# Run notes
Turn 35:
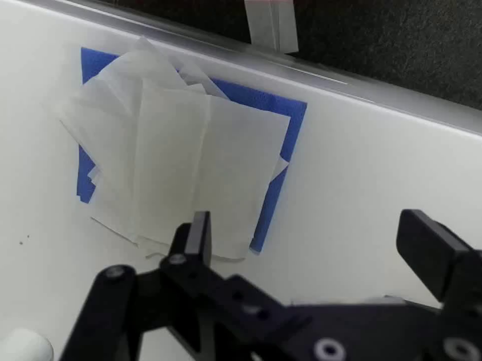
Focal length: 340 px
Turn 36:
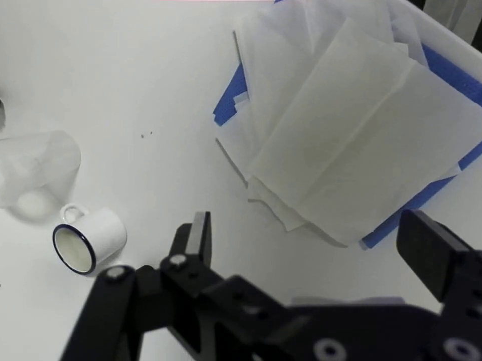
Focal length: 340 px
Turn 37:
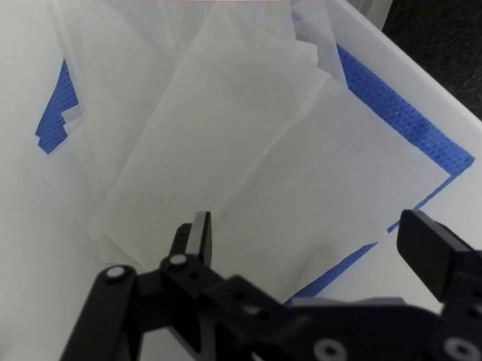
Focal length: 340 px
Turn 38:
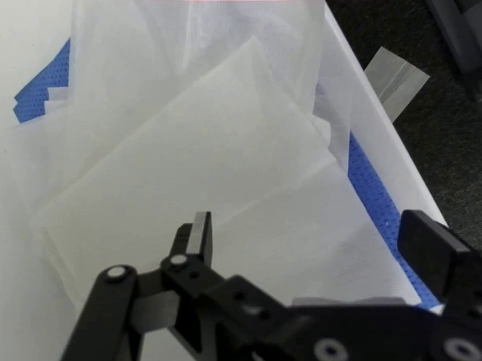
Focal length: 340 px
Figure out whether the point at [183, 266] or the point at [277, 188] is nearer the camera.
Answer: the point at [183, 266]
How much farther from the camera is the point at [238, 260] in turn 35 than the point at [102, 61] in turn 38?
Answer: 25.1 centimetres
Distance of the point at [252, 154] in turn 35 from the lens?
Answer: 37.3 centimetres
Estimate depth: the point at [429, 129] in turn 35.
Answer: 36.8 centimetres
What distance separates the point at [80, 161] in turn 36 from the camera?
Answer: 58.1 centimetres
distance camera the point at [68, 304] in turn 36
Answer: 54.9 centimetres
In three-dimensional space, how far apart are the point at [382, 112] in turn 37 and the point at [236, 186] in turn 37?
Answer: 10.4 centimetres
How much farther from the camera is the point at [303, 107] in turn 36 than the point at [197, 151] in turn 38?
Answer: 16.6 centimetres
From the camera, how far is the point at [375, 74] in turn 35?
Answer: 120.3 centimetres
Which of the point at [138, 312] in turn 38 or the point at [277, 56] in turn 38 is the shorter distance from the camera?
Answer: the point at [138, 312] in turn 38
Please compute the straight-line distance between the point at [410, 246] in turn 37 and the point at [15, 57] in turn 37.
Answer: 28.6 centimetres
